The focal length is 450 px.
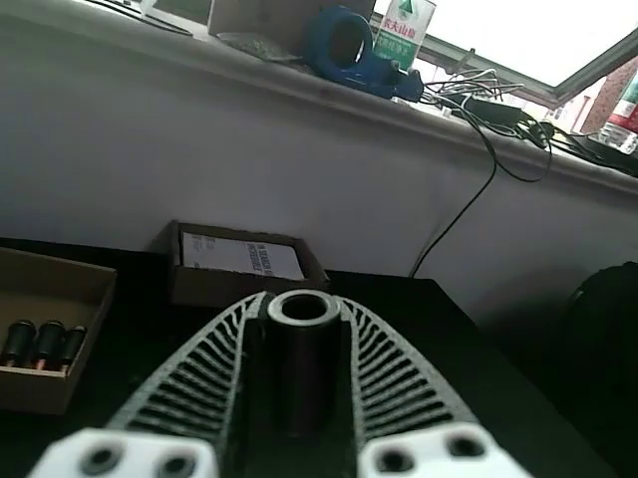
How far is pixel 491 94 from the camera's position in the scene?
734mm

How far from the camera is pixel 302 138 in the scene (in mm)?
586

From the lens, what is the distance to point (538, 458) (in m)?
0.465

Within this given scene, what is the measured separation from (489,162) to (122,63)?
527mm

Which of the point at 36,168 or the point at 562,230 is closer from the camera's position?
the point at 36,168

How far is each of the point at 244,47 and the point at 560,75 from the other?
80.2cm

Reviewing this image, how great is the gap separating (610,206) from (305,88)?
63.6 centimetres

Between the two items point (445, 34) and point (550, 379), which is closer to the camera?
point (550, 379)

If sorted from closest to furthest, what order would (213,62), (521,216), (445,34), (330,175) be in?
1. (213,62)
2. (330,175)
3. (521,216)
4. (445,34)

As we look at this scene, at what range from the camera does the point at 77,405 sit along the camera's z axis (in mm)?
366

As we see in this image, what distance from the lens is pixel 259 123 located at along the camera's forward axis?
1.832 feet

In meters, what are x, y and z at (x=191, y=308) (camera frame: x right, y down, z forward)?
(-0.142, 0.087, 0.523)

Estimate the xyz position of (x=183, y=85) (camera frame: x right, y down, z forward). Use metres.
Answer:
(-0.147, -0.166, 0.511)

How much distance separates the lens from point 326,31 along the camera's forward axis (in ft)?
1.819

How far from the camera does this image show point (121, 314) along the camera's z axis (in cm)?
48.0

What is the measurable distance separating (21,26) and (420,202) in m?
0.540

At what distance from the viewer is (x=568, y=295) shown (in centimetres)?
93.0

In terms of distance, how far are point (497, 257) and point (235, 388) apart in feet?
2.601

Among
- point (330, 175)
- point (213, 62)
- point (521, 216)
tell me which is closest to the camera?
point (213, 62)

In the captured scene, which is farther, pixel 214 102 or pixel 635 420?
pixel 635 420

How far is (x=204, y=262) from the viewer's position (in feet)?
1.709

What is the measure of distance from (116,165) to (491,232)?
594 mm

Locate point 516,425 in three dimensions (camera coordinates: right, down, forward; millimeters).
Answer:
(224, 214, 504)
